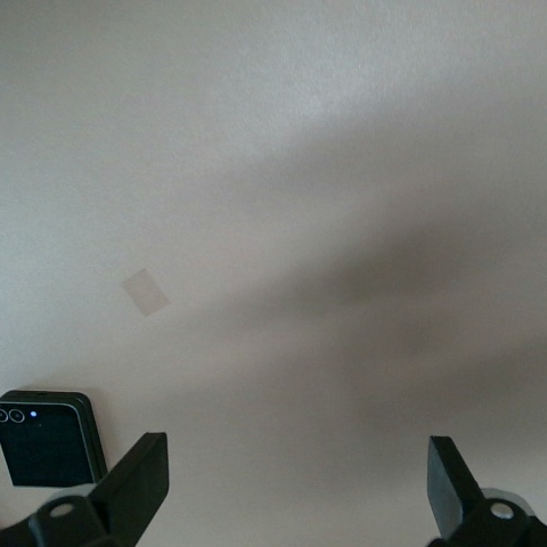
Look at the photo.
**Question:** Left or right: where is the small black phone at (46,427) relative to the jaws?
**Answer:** Left.

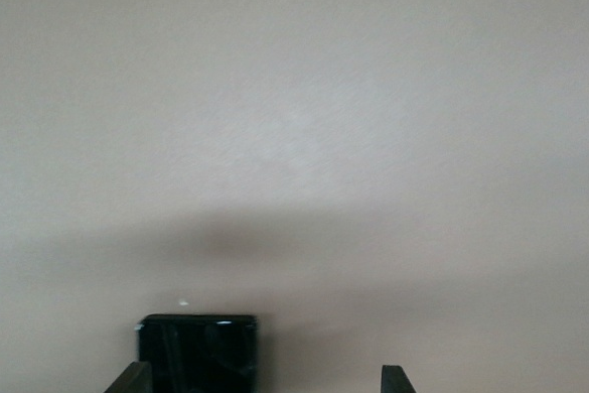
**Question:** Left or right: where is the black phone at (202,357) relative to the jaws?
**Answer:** Left.

